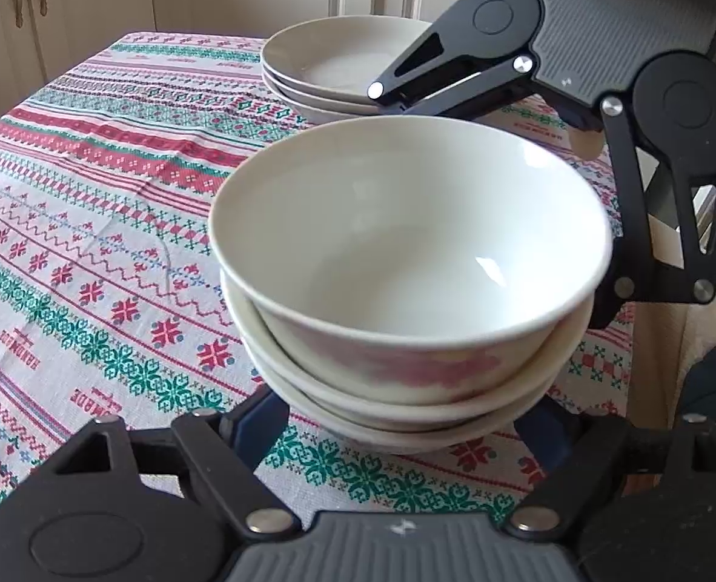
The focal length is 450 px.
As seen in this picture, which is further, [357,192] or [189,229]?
[189,229]

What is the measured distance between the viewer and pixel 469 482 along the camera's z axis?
0.155 meters

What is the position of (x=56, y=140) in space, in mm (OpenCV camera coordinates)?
(-261, -124, 307)

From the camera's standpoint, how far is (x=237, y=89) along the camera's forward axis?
349 mm

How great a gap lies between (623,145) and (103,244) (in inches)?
10.12

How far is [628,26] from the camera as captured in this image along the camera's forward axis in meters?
0.120

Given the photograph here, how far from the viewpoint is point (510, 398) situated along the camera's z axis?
96mm

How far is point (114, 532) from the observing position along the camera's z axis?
0.170 ft

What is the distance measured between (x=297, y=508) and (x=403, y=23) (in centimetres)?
38.1

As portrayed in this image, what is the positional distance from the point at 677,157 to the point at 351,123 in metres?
0.115

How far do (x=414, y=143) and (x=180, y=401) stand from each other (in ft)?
0.452

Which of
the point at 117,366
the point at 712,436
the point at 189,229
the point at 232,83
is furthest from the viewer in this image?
the point at 232,83

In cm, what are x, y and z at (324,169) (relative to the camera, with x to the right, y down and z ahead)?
(-1.2, -4.3, 15.6)

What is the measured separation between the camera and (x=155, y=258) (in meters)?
0.224

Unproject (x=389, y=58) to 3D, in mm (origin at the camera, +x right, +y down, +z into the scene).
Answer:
(25, -209, 369)

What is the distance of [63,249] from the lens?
0.227 m

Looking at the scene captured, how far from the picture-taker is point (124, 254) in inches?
8.86

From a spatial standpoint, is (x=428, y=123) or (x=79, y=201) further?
(x=79, y=201)

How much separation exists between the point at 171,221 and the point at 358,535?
0.741 ft

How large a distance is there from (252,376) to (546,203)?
0.132 m

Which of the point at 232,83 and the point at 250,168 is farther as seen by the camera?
the point at 232,83

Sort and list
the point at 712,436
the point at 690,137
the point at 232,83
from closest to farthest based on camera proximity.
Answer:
the point at 712,436, the point at 690,137, the point at 232,83

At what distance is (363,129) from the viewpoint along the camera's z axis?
15.8cm
